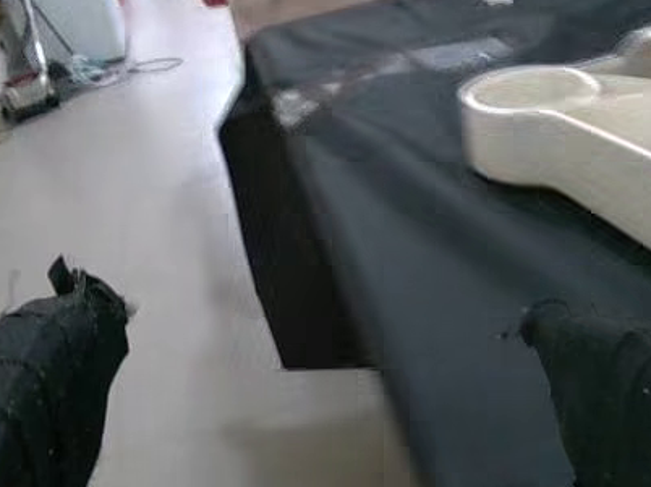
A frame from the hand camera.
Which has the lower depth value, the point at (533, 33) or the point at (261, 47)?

point at (533, 33)

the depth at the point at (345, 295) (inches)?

10.8

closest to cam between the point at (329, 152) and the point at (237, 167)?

point at (329, 152)

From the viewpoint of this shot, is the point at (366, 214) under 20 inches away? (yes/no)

yes

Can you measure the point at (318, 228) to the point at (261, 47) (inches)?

13.1

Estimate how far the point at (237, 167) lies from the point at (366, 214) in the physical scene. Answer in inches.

19.4

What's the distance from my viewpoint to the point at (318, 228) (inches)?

13.0

